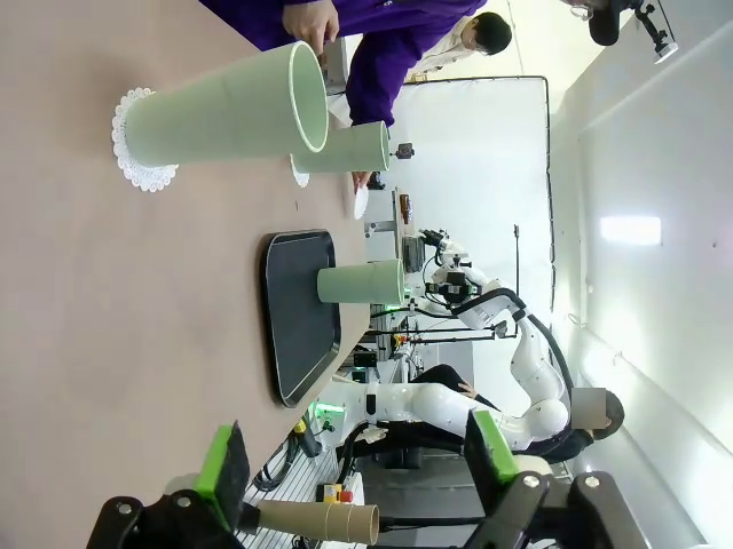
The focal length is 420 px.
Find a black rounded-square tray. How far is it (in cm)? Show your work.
Location: (301, 325)
Endpoints: (294, 233), (307, 390)
Size in pixels = sqrt((307 - 294)**2 + (390 - 233)**2) = 158 px
True size ~ 26.3 cm
Depth = focal length * true size / size in pixels = 420 * 26.3 / 158 = 69.9 cm
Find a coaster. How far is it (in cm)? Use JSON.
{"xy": [151, 180], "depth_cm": 33.2}
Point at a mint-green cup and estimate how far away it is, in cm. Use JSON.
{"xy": [258, 108], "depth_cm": 25.8}
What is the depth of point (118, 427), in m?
0.275
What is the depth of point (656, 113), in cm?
212.0
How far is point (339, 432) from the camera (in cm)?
115.2
